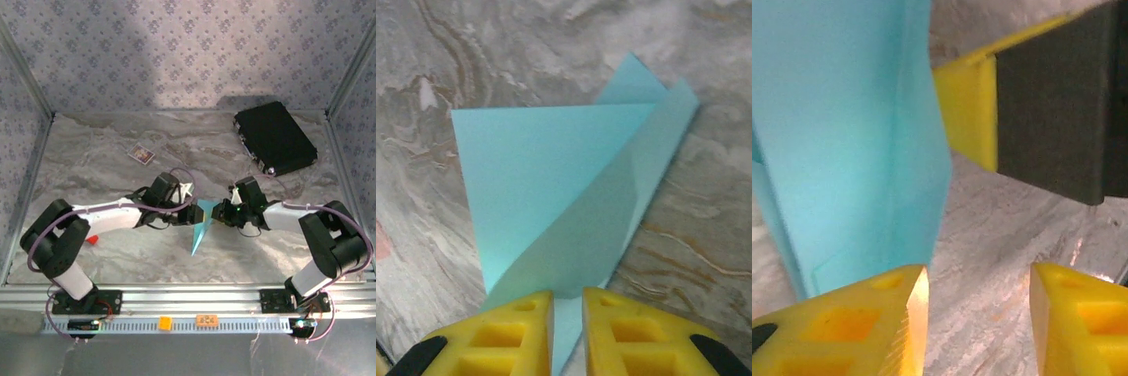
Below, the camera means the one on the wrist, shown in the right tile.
How much should the claw move across and up or down to aim at the folded blue paper at (840, 100)?
Left: 49 mm / up: 24 mm.
36 mm forward along the gripper axis — would that still leave it short of the folded blue paper at (840, 100)? Yes or no?
Yes.
